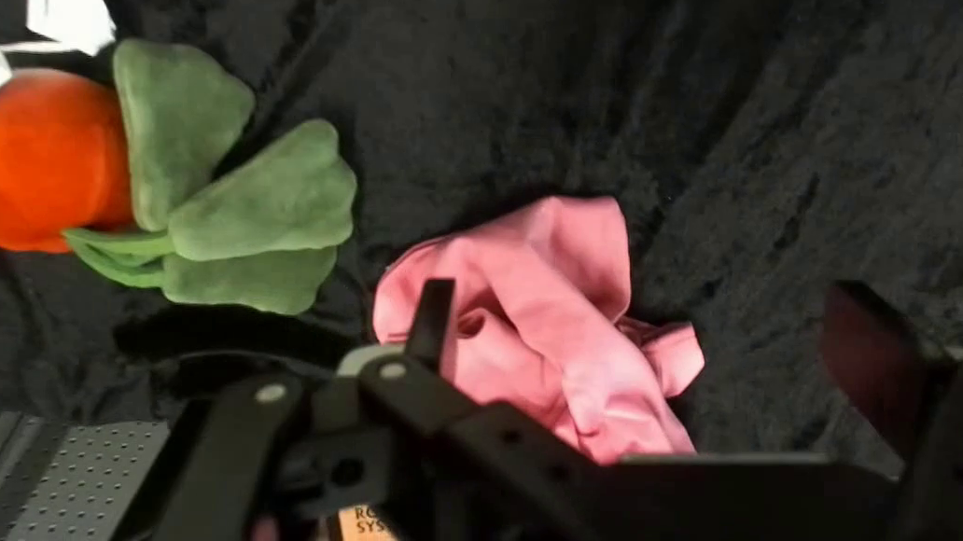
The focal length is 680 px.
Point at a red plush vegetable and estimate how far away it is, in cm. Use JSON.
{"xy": [34, 159], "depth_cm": 25.1}
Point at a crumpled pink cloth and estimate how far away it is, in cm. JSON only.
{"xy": [557, 308], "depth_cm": 31.6}
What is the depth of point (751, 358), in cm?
38.5
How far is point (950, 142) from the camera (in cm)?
32.8
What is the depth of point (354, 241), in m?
0.346
